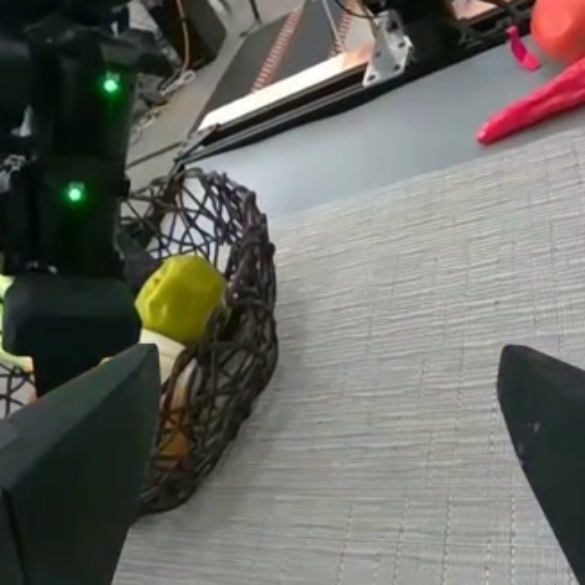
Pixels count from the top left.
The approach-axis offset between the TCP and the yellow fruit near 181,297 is 31 centimeters.
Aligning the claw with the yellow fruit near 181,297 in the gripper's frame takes 9 centimeters left and 12 centimeters down.
